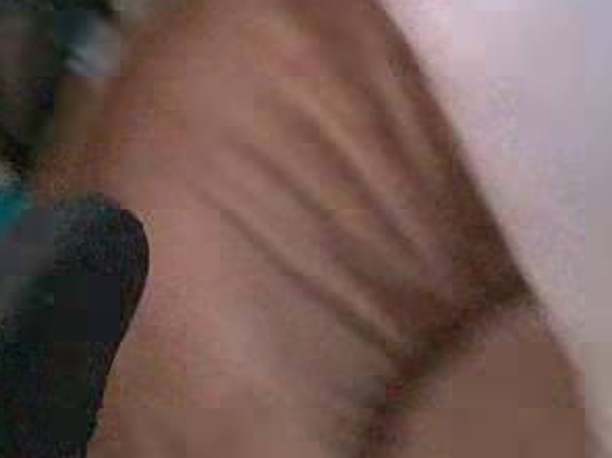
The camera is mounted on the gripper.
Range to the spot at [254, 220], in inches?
It's roughly 22.6 in from the lens.
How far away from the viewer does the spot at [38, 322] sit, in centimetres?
7.4 cm, roughly.
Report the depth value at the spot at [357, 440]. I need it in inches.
Depth: 24.6 in.
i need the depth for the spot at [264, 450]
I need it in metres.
It's 0.549 m away.
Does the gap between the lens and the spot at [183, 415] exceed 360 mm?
yep
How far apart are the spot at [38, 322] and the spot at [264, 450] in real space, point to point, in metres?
Around 0.494 m.
